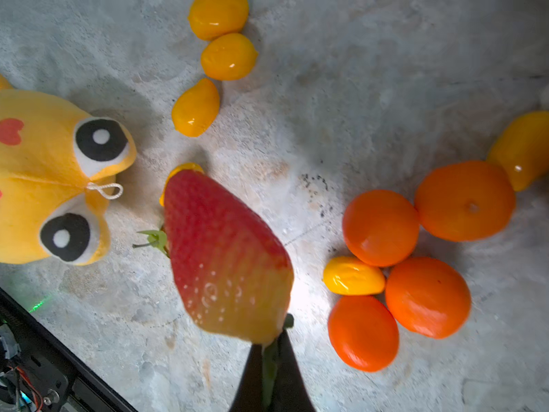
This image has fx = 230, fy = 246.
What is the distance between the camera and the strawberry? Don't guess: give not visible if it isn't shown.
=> about 6.6 centimeters
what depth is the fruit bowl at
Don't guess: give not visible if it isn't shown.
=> not visible
